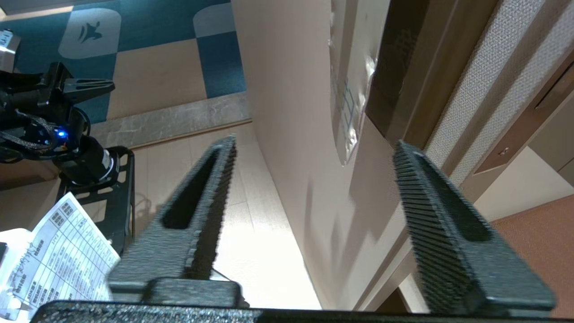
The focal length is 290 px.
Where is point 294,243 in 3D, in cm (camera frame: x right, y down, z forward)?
(2.5, 28.8, 102.3)

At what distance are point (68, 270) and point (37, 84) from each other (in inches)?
12.07

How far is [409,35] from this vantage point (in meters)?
0.17

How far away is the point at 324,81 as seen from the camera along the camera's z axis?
338mm

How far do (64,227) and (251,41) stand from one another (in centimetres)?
59.5

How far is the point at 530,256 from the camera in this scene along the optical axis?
46.8 centimetres

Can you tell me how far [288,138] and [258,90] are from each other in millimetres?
304

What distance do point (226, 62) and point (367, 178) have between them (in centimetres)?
160.5

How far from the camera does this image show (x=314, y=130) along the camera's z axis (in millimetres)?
433

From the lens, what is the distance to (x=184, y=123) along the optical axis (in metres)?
1.45

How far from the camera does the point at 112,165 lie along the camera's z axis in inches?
25.09

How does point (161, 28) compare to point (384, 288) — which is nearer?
point (384, 288)

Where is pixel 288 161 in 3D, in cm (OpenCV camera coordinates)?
(0.2, -0.1, 72.5)

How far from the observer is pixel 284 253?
1012 mm

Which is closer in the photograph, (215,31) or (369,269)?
(369,269)

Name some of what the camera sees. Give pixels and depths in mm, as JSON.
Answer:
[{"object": "printed sheet", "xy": [54, 251], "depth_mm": 358}, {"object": "sign", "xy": [347, 98], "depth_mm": 183}]

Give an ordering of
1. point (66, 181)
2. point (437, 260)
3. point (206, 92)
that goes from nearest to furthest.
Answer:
point (437, 260) → point (66, 181) → point (206, 92)

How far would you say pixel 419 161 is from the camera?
110 millimetres
